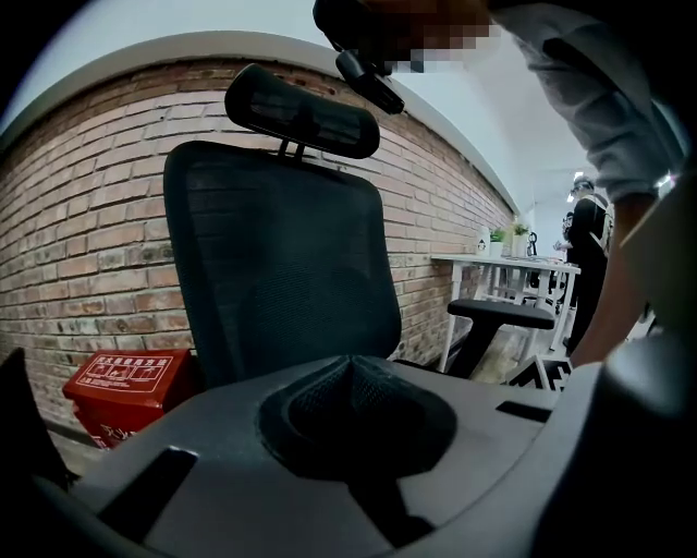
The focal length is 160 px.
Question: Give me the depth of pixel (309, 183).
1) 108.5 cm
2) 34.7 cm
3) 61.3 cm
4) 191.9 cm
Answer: 2

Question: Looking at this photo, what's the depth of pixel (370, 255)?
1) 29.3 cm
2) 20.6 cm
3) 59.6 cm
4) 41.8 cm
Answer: 4

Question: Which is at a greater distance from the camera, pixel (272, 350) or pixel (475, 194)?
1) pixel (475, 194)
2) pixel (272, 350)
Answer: 1

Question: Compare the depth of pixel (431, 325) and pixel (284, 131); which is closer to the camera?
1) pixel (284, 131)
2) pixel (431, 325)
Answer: 1

